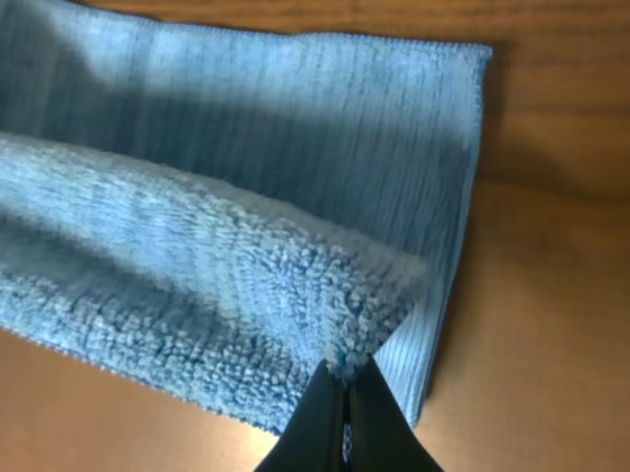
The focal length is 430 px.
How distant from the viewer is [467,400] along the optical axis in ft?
0.508

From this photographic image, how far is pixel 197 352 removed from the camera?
5.34 inches

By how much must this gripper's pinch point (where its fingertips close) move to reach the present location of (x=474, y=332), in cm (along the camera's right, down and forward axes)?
(5.4, 0.1, 5.9)

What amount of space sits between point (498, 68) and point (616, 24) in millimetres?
39

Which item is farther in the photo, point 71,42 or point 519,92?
point 71,42

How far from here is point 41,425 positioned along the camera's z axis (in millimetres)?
244

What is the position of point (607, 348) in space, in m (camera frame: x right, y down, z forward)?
(0.099, 0.038, 0.137)

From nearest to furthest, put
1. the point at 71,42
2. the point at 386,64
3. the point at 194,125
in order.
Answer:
the point at 386,64
the point at 194,125
the point at 71,42

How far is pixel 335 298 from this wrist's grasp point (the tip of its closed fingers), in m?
0.021

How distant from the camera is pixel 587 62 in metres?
0.140

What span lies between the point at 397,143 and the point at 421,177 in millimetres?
17

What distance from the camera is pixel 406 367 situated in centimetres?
16.0

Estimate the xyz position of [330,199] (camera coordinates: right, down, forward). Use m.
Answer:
(0.007, -0.015, 0.175)

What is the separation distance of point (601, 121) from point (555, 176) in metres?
0.023

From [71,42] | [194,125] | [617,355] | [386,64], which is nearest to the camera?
[617,355]

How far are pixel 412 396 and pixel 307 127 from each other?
0.380 feet

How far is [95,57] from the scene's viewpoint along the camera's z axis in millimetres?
227

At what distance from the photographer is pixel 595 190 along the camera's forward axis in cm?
13.9

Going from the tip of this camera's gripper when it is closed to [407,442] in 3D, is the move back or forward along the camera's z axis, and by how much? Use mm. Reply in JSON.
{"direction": "back", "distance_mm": 35}

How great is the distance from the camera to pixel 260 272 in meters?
0.122

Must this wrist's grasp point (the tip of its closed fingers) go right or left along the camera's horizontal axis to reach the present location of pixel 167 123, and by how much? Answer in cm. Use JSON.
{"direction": "left", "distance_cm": 7.6}

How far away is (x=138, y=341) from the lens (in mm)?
140

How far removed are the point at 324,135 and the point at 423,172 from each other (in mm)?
44

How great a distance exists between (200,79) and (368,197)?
0.101m

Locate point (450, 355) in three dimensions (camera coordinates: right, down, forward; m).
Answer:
(0.051, 0.045, 0.157)

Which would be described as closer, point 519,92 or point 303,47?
point 519,92
